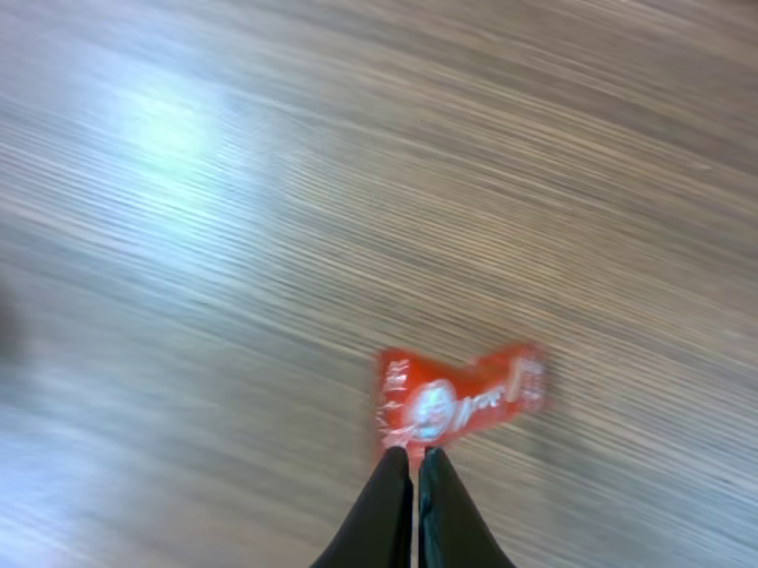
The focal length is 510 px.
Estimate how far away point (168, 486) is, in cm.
24.5
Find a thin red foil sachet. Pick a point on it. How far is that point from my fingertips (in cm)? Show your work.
Where the fingertips would meet: at (414, 470), depth ~ 9.5 cm
Thin red foil sachet: at (442, 401), depth ~ 24.6 cm
Ahead = object depth - fingertip depth = 24.6 - 9.5 = 15.1 cm
Right of the fingertips ~ 1.4 cm
Down from the fingertips ~ 2.2 cm
Total distance = sqrt(ahead**2 + right**2 + down**2) = sqrt(15.1**2 + 1.4**2 + 2.2**2) = 15.3 cm
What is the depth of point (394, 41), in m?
0.260
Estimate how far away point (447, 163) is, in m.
0.255
